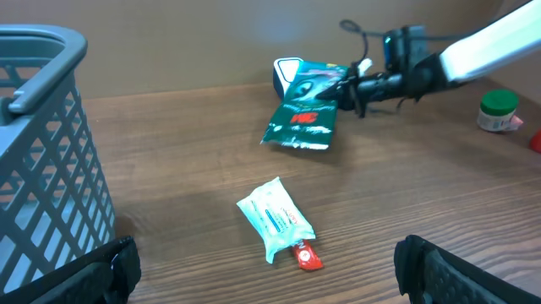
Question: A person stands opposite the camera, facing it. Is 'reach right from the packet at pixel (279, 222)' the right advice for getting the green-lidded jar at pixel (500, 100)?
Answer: No

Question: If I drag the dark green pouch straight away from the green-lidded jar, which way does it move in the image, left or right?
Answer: Left

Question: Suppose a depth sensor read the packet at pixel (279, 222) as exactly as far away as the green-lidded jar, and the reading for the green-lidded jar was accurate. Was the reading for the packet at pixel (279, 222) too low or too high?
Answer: Too high

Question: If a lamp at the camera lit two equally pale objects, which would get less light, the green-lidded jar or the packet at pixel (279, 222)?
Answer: The green-lidded jar

